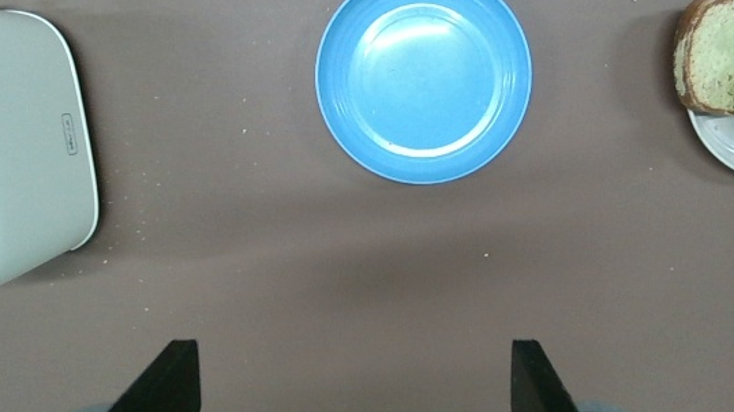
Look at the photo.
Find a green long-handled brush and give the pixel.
no green long-handled brush visible

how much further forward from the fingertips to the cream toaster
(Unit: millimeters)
238 mm

